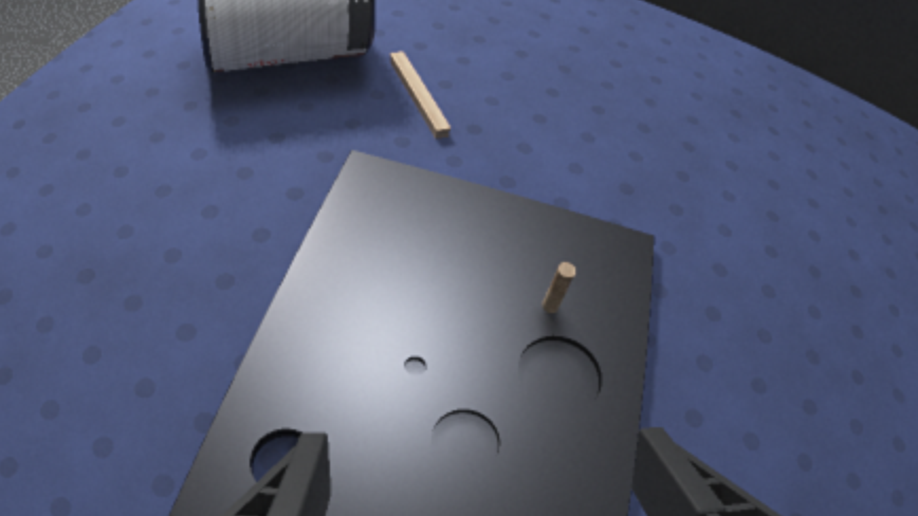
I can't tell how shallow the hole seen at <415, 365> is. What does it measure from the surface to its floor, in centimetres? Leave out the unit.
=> 0.4
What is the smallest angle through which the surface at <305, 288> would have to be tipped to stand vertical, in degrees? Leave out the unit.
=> 90
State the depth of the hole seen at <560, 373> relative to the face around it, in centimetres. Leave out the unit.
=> 0.4
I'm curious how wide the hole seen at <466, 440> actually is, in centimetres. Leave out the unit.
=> 2.9
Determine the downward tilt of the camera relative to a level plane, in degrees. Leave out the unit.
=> 51
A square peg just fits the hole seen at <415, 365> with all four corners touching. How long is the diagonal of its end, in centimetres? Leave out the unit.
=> 1.0
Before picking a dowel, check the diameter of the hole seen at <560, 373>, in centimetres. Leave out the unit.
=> 4.0
